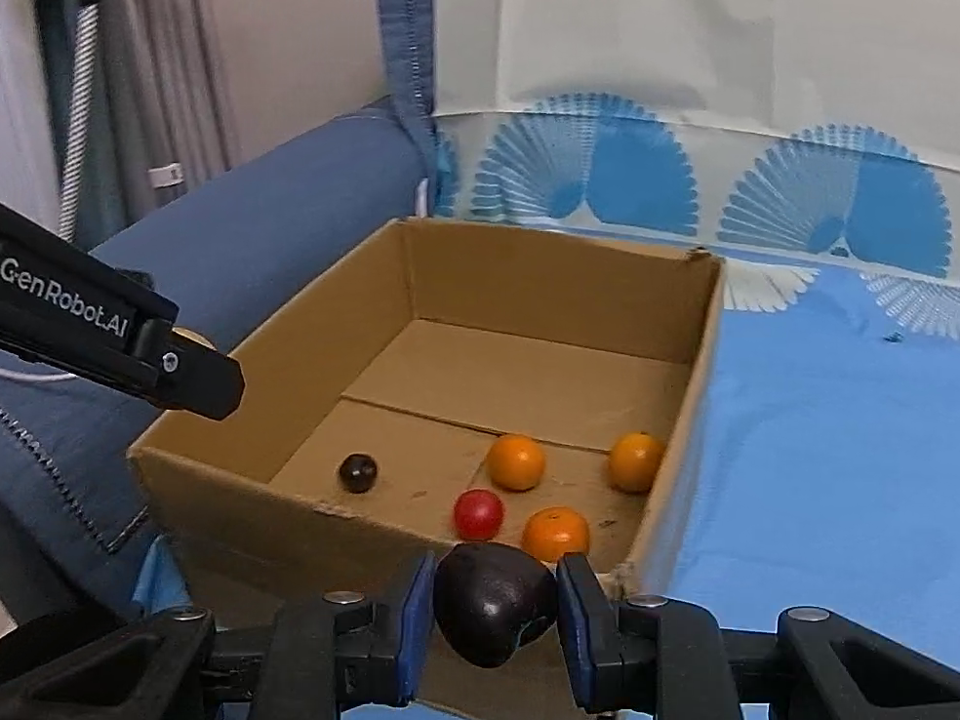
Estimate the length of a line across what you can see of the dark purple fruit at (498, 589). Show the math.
Physical span: about 2.2 cm
Edge pixels: (443, 634), (536, 560)
Apparent span = sqrt((536 - 443)^2 + (634 - 560)^2) = 119 px
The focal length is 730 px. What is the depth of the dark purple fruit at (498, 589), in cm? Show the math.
Depth = focal length * physical span / apparent span = 730 * 2.2 / 119 = 13.5 cm
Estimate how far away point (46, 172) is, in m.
1.023
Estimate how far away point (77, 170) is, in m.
0.801
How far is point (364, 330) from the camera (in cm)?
59.4
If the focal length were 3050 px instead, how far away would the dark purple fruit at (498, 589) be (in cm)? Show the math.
Depth = focal length * physical span / apparent span = 3050 * 2.2 / 119 = 56.4 cm
